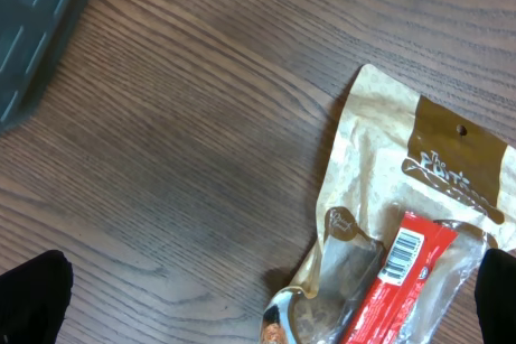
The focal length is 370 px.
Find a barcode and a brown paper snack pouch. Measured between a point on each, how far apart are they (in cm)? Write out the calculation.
Barcode: pixel (409, 241), depth ~ 20.3 cm
Brown paper snack pouch: pixel (418, 163), depth ~ 21.2 cm
Offset in the image plane ~ 4.4 cm
Depth offset = 21.2 - 20.3 = 0.9 cm
Total distance = sqrt(offset in the image plane**2 + depth offset**2) = sqrt(4.4**2 + 0.9**2) = 4.5 cm
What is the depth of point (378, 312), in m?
0.211
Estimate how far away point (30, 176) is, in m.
0.254
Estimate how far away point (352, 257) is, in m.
0.238
